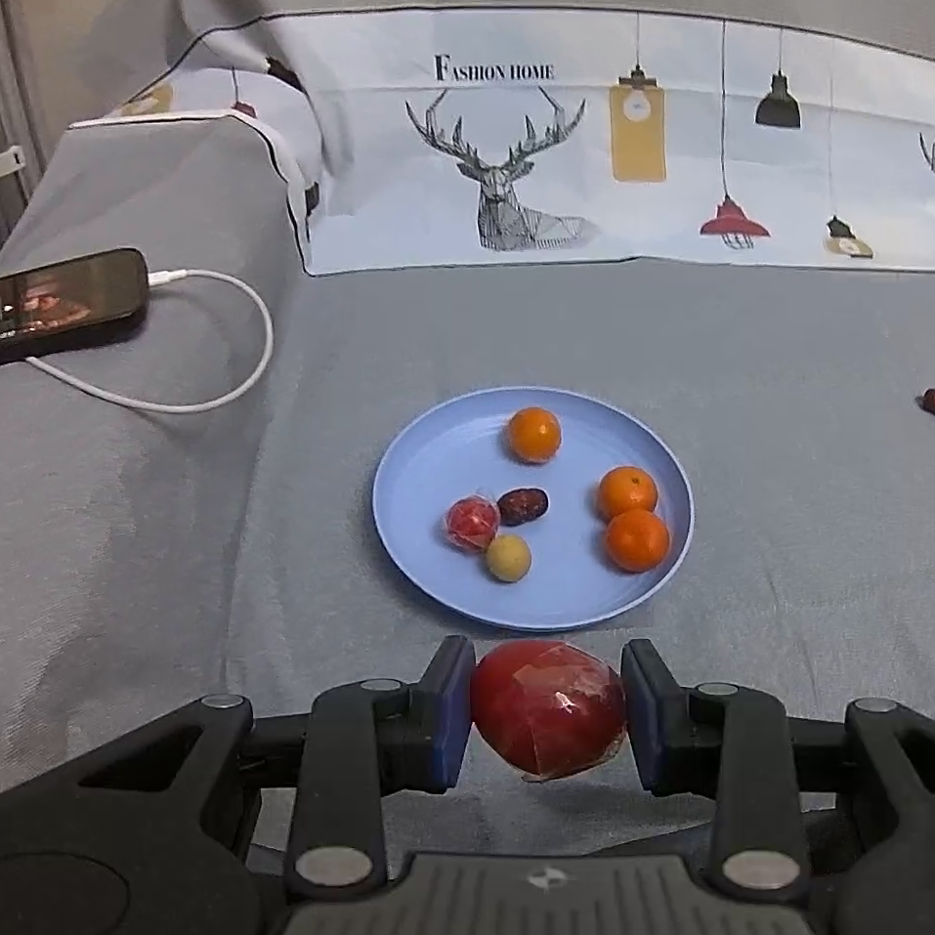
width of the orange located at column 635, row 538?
4 centimeters or so.

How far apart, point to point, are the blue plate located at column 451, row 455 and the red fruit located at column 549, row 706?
38 centimeters

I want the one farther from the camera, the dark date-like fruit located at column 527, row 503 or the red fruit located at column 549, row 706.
The more distant is the dark date-like fruit.

